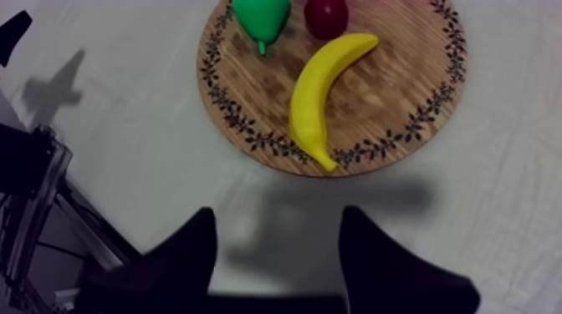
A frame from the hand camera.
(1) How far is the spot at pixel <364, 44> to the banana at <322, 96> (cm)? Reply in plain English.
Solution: The banana at <322, 96> lies at a distance from the spot at pixel <364, 44> of about 7.1 centimeters.
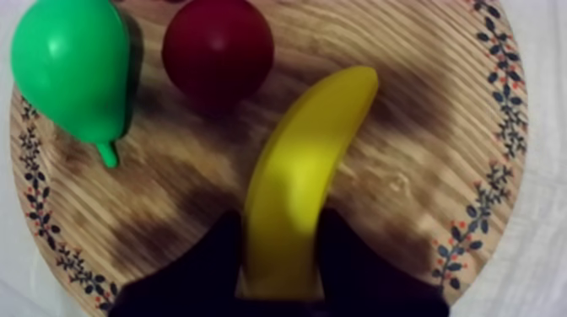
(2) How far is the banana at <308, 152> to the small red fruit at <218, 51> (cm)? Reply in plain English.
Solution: The small red fruit at <218, 51> lies at a distance from the banana at <308, 152> of about 5.1 centimeters.
